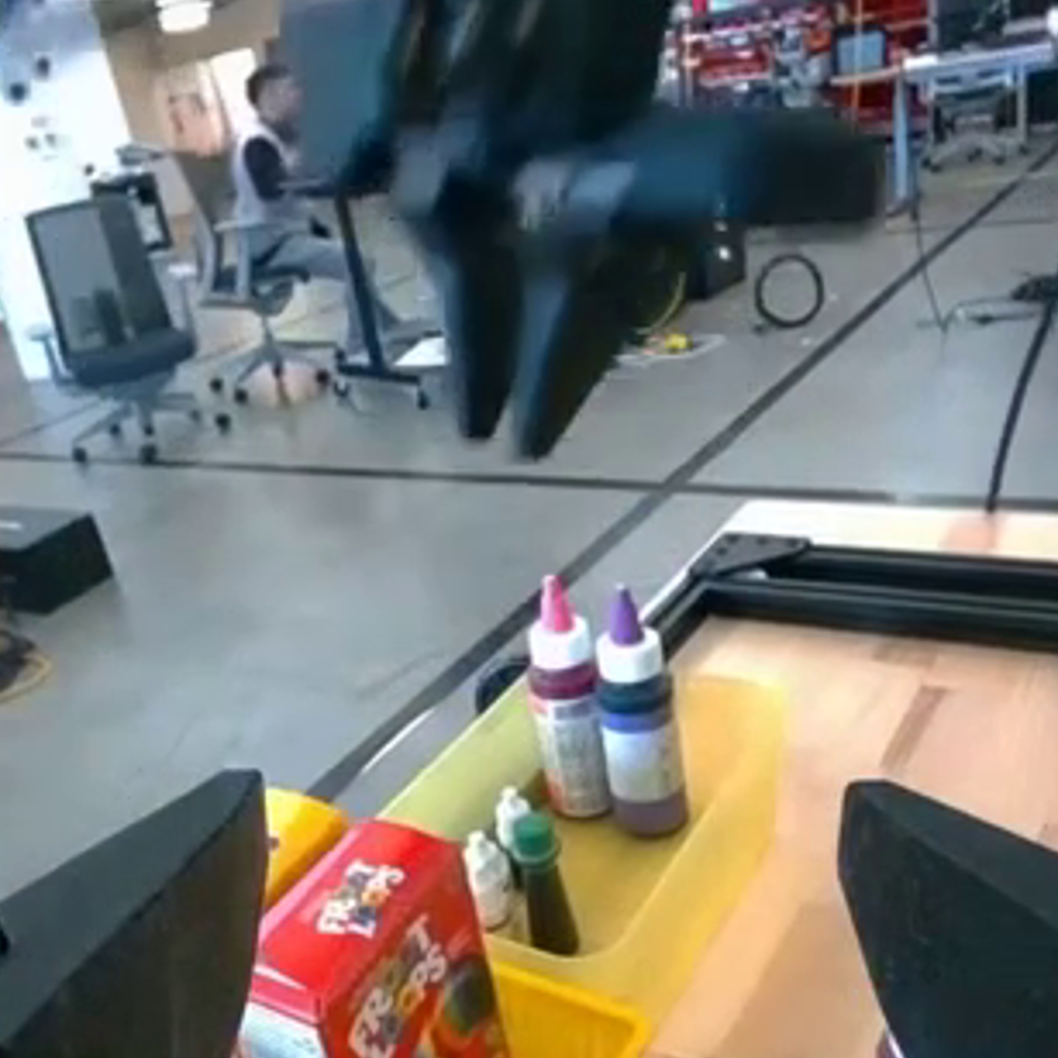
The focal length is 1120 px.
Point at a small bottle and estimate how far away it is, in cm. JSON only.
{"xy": [639, 725], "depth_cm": 48.6}
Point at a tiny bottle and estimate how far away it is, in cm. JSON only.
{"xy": [549, 904], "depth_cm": 44.4}
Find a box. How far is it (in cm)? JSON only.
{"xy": [370, 1042], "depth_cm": 30.7}
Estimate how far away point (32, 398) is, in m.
5.348
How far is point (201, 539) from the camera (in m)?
3.566
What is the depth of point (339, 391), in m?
4.811
